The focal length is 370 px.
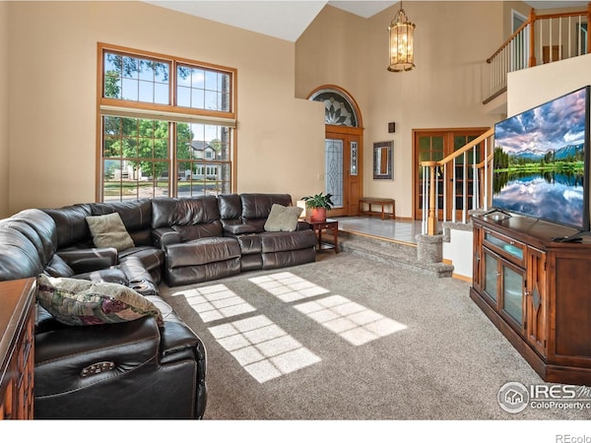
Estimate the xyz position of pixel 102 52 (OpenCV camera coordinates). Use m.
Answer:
(-2.63, -2.31, 5.07)

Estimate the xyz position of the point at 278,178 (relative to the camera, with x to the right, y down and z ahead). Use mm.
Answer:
(-310, -777, 6657)

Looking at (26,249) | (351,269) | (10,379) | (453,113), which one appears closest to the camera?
(10,379)

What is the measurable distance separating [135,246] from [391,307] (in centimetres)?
307

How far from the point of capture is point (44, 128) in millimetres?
4691

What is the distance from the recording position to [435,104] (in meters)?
7.71

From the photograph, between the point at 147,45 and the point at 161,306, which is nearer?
the point at 161,306

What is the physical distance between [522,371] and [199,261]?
3.29 m

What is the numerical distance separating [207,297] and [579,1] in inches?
370

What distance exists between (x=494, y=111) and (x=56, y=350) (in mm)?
7781

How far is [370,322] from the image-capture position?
3.06 m

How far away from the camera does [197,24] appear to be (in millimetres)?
5699

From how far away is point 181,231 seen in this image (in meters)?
4.85

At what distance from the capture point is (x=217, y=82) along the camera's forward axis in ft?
19.8

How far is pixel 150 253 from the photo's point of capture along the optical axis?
4.06 meters

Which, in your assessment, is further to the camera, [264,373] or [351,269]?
[351,269]

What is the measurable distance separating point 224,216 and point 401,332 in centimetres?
329

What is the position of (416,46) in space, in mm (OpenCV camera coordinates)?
(2599, -3762, 7836)

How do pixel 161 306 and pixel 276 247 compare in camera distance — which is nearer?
pixel 161 306

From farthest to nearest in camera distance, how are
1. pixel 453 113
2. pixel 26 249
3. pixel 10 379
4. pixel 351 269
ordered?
1. pixel 453 113
2. pixel 351 269
3. pixel 26 249
4. pixel 10 379

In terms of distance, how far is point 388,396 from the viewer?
1991mm

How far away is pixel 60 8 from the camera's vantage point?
4.74m

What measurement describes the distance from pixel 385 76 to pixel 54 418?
8.48 metres
